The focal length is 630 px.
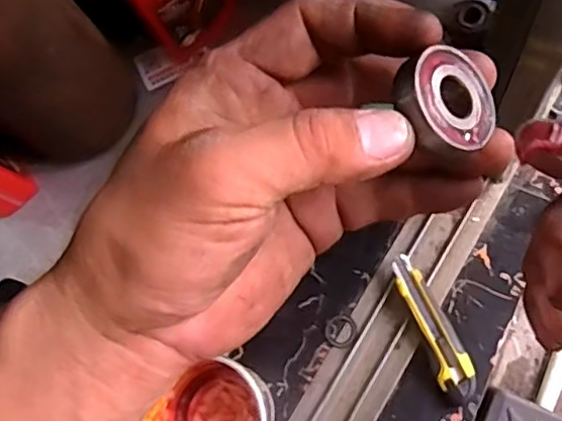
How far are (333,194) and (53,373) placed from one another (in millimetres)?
118

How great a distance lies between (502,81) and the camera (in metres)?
0.420

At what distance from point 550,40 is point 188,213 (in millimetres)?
292

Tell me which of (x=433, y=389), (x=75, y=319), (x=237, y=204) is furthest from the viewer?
(x=433, y=389)

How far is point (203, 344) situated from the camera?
0.229 metres

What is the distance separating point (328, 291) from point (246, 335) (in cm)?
46.7

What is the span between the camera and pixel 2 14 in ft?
1.663

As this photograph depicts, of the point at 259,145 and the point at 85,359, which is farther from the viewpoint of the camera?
the point at 85,359

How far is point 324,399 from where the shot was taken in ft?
2.210

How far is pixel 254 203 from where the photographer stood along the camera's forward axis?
7.66 inches

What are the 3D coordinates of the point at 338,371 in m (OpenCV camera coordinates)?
(0.061, 0.170, 0.677)

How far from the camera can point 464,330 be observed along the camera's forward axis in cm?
66.6

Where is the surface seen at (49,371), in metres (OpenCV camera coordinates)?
(-0.077, 0.053, 0.223)

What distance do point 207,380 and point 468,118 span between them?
1.772 feet

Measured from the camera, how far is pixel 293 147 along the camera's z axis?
0.632 ft

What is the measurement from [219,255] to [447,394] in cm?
51.4

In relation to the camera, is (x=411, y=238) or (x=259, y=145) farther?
(x=411, y=238)

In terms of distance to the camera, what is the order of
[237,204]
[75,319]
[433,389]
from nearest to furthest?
[237,204], [75,319], [433,389]

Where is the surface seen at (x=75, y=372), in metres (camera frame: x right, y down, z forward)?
(-0.068, 0.054, 0.223)

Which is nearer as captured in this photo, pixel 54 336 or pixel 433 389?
pixel 54 336

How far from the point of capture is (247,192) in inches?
7.55

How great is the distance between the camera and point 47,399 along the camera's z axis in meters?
0.227
